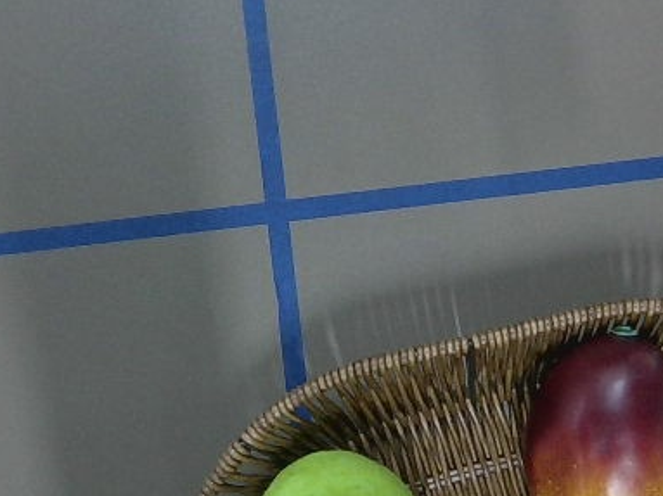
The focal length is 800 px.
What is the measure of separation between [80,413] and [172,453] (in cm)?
4.6

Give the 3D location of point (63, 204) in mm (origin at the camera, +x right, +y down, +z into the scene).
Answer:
(-122, -20, 377)

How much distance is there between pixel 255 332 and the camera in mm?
374

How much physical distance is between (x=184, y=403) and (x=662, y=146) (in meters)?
0.252

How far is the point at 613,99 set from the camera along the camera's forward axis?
1.181ft

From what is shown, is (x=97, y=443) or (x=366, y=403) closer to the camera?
(x=366, y=403)

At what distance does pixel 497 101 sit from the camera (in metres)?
0.363

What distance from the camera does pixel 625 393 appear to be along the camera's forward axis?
0.302 metres

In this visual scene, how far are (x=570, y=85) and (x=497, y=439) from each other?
0.166 metres

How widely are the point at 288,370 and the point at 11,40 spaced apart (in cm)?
19.6

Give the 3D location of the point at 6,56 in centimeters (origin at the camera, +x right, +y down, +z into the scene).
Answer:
(-14.7, -8.7, 37.6)

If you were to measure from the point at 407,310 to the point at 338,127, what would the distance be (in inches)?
3.56

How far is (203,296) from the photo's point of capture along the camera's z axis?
0.375 meters

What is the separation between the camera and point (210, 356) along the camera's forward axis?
376 millimetres

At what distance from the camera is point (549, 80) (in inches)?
14.23

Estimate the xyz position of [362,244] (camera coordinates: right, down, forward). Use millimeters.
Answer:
(15, -2, 369)

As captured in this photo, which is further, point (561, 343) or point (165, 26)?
point (165, 26)

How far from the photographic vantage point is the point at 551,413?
31.3 cm

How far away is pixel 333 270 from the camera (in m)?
0.371

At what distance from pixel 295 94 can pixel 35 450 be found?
0.672 ft

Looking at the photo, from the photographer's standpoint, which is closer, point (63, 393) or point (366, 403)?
point (366, 403)
